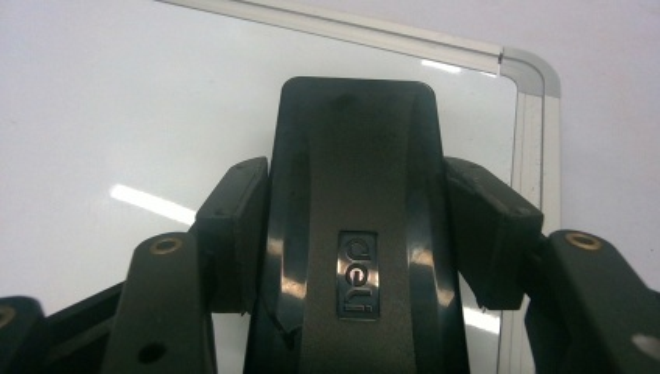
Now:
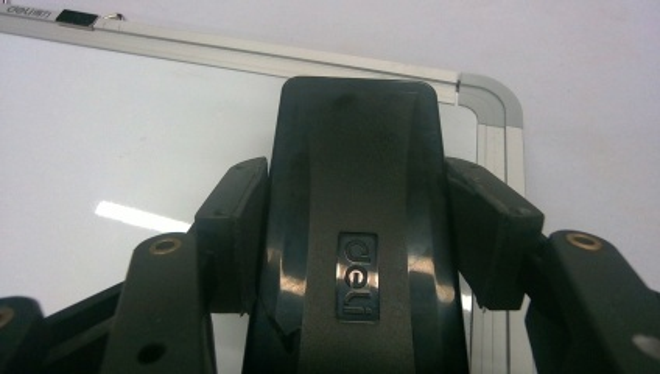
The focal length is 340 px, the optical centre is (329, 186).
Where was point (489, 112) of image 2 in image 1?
[529, 83]
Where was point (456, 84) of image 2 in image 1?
[499, 57]
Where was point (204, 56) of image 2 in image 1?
[263, 17]
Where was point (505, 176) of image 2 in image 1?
[541, 141]
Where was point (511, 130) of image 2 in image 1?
[549, 99]
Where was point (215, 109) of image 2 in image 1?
[272, 63]
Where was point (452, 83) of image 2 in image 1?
[495, 55]
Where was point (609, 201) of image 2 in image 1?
[640, 174]
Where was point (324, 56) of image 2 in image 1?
[375, 24]
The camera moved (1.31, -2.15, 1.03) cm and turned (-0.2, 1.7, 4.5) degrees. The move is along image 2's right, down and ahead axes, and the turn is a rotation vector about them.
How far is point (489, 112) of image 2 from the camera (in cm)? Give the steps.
Match in image 1: (529, 83)
Lens distortion: small
Without the rotation = (529, 83) rotated by (0.2, -1.7, -4.5) degrees = (507, 69)
Shift in y = 69 - 112 = -43 px
Pixels from centre = 69 - 186 = -117 px
Depth = (focal length * move down - pixels from centre * move ahead) / shift = (340 * (-2.15) - (-117) * 1.03) / (-43) = (-731 - (-120.51)) / (-43) = -610.49 / (-43) = 14.2 cm
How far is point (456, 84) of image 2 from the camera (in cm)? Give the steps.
Match in image 1: (499, 57)
Lens distortion: small
Without the rotation = (499, 57) rotated by (0.2, -1.7, -4.5) degrees = (476, 45)
Shift in y = 45 - 84 = -39 px
Pixels from centre = 45 - 186 = -141 px
Depth = (focal length * move down - pixels from centre * move ahead) / shift = (340 * (-2.15) - (-141) * 1.03) / (-39) = (-731 - (-145.23)) / (-39) = -585.77 / (-39) = 15.0 cm
